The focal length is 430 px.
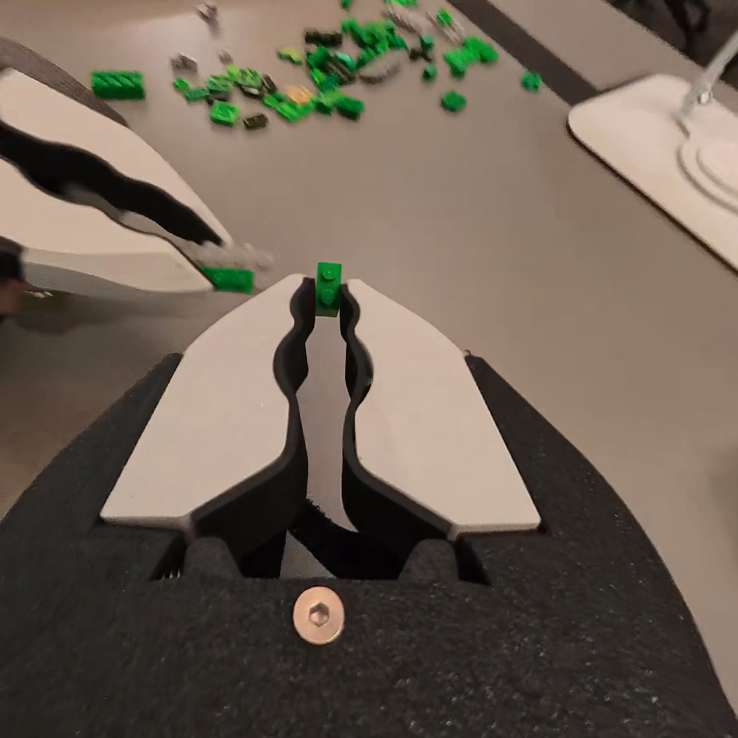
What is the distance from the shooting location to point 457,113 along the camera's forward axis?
0.321 m

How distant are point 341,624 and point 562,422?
0.678 ft

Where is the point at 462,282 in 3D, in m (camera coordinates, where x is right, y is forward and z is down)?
(0.053, 0.256, -0.053)

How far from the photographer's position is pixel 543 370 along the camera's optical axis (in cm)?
24.5

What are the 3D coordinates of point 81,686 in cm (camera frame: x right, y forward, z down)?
(-2.9, 4.5, 3.1)

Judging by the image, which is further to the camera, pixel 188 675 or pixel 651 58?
pixel 651 58

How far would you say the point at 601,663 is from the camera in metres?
0.053

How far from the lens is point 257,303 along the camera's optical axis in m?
0.107

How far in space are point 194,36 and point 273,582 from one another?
392 millimetres

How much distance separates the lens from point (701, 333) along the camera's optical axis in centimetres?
28.1

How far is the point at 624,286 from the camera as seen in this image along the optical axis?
28.3 cm

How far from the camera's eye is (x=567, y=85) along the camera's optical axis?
0.369 m

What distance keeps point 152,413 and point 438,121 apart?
12.56 inches

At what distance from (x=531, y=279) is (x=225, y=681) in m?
0.263

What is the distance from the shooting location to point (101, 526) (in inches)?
2.43

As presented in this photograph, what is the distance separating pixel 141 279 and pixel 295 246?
0.123 m

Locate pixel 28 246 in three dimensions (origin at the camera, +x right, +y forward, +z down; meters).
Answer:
(-0.095, 0.108, -0.034)

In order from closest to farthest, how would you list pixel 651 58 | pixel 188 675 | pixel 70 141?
pixel 188 675 → pixel 70 141 → pixel 651 58

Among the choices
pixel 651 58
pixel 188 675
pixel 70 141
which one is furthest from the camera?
pixel 651 58

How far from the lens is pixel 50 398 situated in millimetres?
179

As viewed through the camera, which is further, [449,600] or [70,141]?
[70,141]
